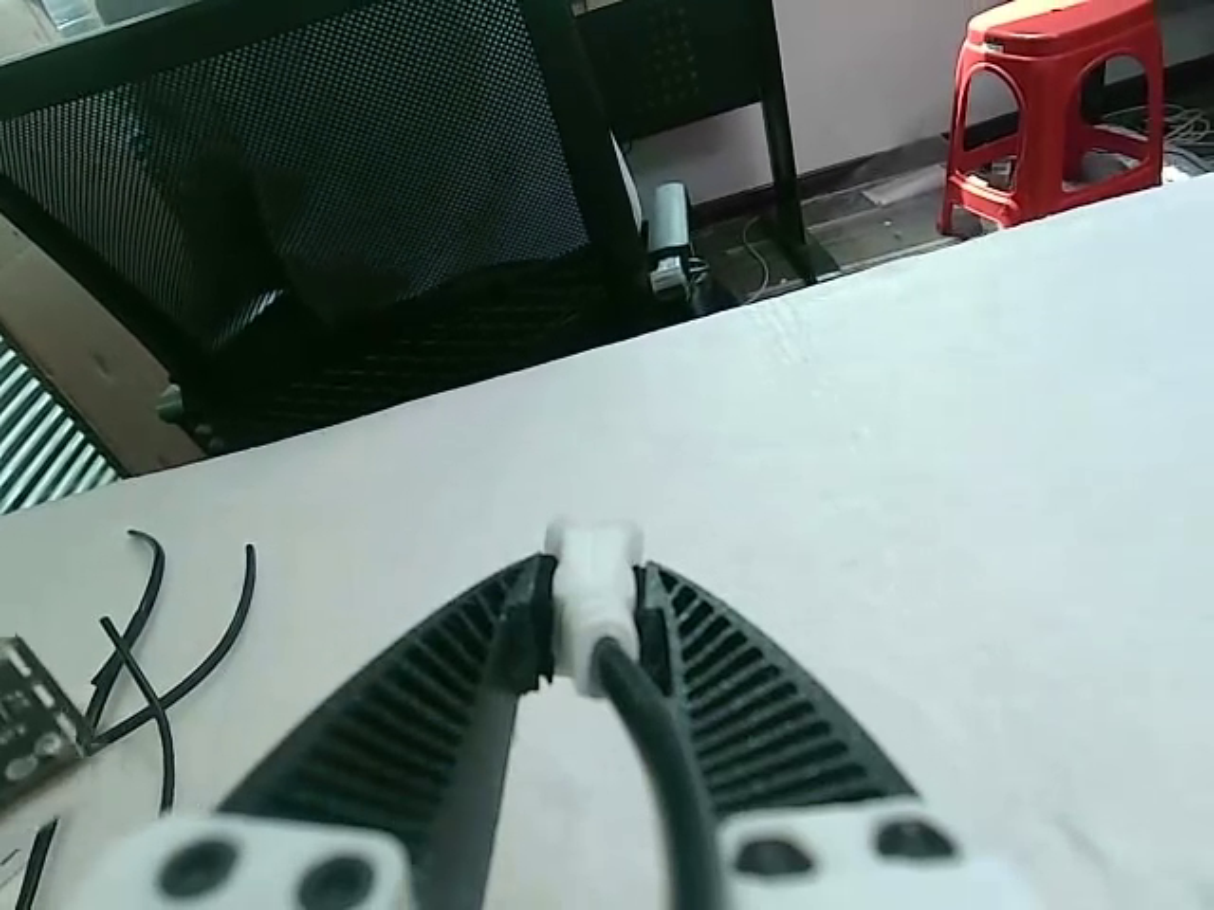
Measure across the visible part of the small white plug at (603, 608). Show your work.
Real span: about 1.2 cm
Endpoints: (554, 608), (634, 608)
Span in the image = 634 - 554 = 80 px
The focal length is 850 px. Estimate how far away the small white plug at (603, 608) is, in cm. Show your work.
Depth = focal length * real span / span in the image = 850 * 1.2 / 80 = 12.8 cm
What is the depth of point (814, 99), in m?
2.125
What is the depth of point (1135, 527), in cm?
28.7
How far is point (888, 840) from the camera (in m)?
0.075
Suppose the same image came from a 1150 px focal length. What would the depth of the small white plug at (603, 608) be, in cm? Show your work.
Depth = focal length * real span / span in the image = 1150 * 1.2 / 80 = 17.2 cm
